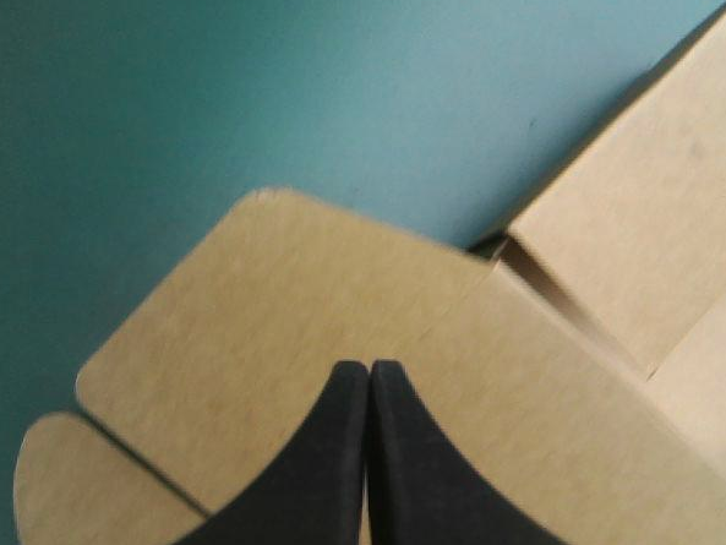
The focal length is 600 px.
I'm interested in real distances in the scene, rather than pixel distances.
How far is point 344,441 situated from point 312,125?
292 mm

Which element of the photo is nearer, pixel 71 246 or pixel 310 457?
pixel 310 457

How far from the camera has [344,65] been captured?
36.3 cm

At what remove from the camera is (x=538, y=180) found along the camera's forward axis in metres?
0.363

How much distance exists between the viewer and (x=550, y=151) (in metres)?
0.367

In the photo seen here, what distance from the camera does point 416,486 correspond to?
78 mm

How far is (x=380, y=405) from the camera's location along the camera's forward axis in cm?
10.0

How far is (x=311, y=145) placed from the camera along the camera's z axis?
35.6 centimetres

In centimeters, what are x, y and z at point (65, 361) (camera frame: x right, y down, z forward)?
(-16.1, 4.8, 33.3)

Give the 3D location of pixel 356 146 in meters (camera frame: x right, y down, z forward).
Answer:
(-0.004, -0.075, 0.358)

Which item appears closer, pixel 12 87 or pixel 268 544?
pixel 268 544

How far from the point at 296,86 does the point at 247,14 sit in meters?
0.054

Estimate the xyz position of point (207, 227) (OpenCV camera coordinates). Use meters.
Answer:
(-0.089, -0.026, 0.346)

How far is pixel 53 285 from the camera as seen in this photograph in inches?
13.25

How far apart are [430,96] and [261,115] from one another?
103 millimetres

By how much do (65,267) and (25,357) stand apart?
5.2cm

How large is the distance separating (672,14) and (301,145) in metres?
0.254

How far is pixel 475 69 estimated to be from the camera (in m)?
0.370

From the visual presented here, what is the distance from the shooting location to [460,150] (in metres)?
0.363

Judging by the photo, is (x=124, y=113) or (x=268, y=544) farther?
(x=124, y=113)

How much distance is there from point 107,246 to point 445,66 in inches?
8.90
